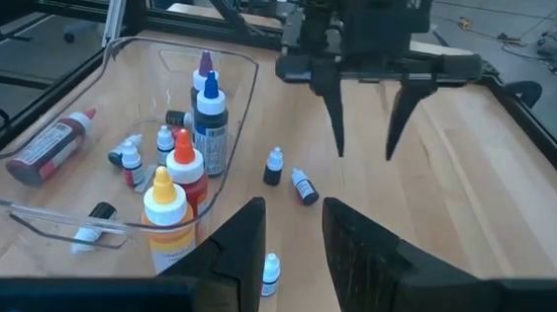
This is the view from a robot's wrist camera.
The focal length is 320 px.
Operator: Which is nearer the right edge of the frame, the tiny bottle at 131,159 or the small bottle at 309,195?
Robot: The small bottle
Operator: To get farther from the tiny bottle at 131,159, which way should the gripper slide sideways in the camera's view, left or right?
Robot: Right
